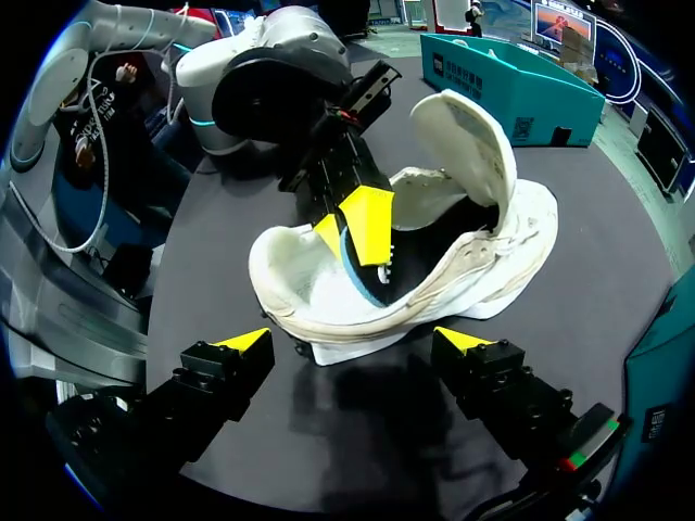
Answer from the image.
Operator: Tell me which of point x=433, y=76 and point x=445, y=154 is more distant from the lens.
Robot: Point x=433, y=76.
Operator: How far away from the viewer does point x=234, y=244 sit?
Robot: 28.0 centimetres.
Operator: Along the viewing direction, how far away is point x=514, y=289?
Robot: 15.4 centimetres.
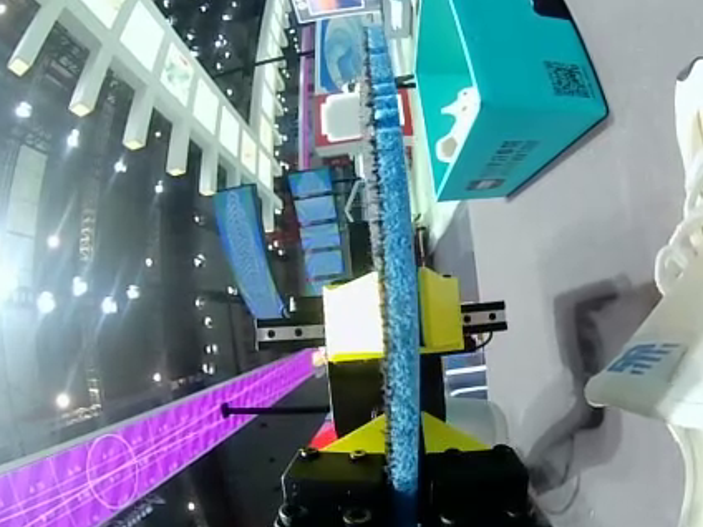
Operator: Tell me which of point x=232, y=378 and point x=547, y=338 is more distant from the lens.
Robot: Point x=232, y=378.
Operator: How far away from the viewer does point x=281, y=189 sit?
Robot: 834.2 centimetres.
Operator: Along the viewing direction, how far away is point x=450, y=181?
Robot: 49.4 centimetres.
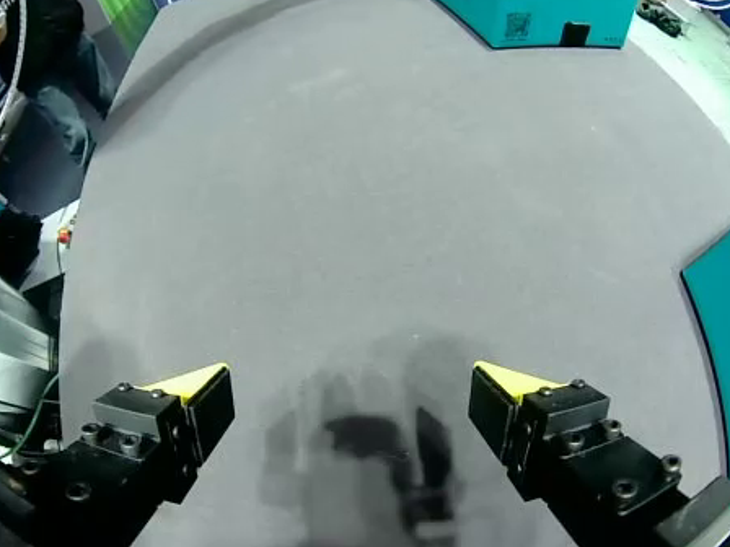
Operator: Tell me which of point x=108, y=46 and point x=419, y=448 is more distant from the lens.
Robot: Point x=108, y=46.
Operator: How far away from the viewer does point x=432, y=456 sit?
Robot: 20.9 centimetres.
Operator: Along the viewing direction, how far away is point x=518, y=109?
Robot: 32.9 centimetres.
